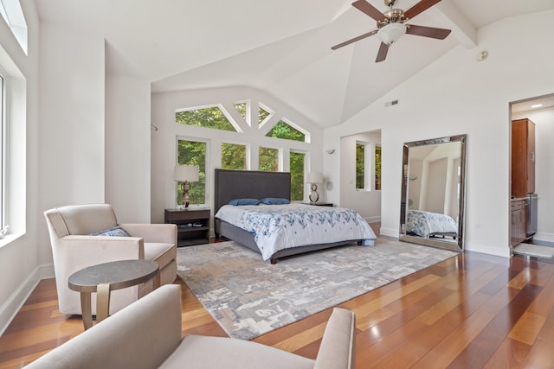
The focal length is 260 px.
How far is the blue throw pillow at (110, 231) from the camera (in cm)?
237.1
